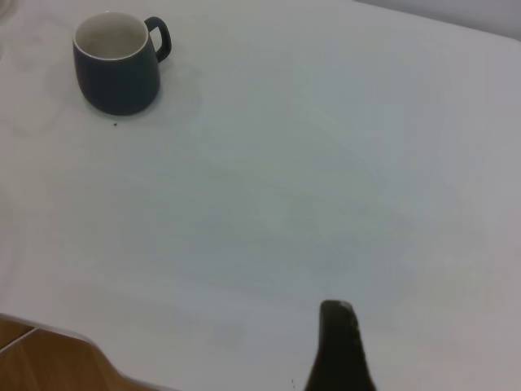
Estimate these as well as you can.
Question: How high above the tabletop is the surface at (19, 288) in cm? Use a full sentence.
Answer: The surface at (19, 288) is 0.0 centimetres above the tabletop.

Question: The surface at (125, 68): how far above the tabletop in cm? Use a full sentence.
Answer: Measured up from the tabletop, the surface at (125, 68) is at 7.1 centimetres.

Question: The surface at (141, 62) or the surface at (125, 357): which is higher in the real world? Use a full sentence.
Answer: Of the surface at (141, 62) and the surface at (125, 357), the surface at (141, 62) is higher.

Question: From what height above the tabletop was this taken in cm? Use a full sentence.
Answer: The lens's height over the tabletop is 46.6 centimetres.

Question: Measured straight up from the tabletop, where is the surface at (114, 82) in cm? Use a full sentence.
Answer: The surface at (114, 82) is 5.4 centimetres above the tabletop.

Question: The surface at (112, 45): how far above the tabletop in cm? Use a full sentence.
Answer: Relative to the tabletop, the height of the surface at (112, 45) is 5.4 centimetres.

